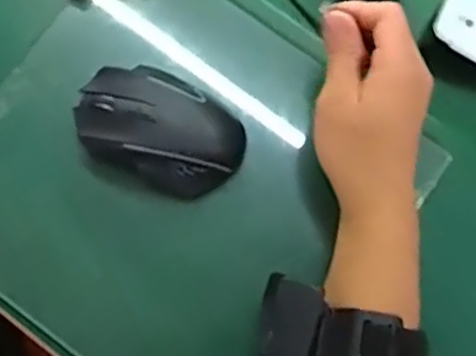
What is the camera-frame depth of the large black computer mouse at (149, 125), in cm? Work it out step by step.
Opposite edges: (81, 89), (238, 169)
Physical span parallel to the image plane ~ 12.3 cm
Span in the image = sqrt((238 - 81)**2 + (169 - 89)**2) = 176 px
Focal length ~ 700 px
Depth = focal length * physical span / span in the image = 700 * 12.3 / 176 = 48.9 cm
